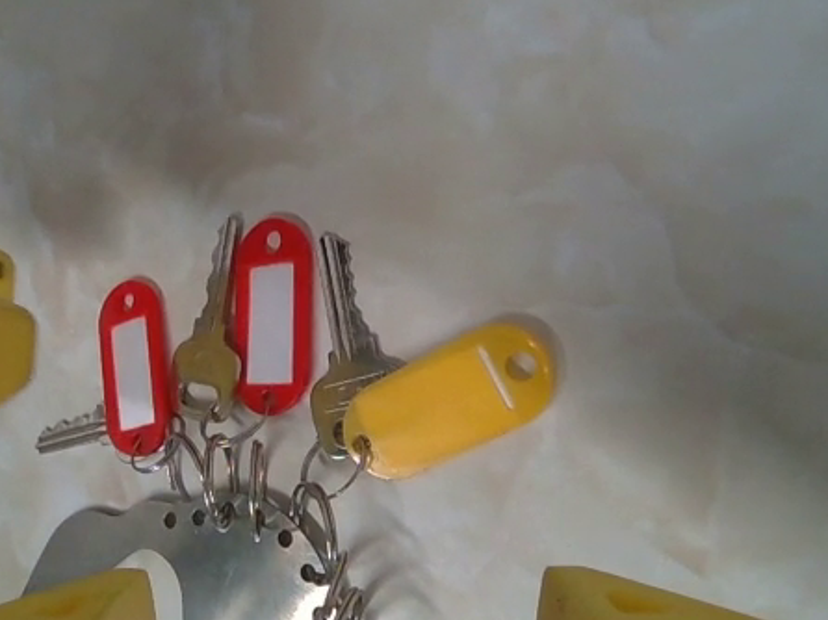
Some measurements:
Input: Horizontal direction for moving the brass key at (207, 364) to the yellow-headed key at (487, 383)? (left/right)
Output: right
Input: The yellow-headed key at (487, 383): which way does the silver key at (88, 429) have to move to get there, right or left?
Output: right
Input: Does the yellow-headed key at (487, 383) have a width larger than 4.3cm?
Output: No.
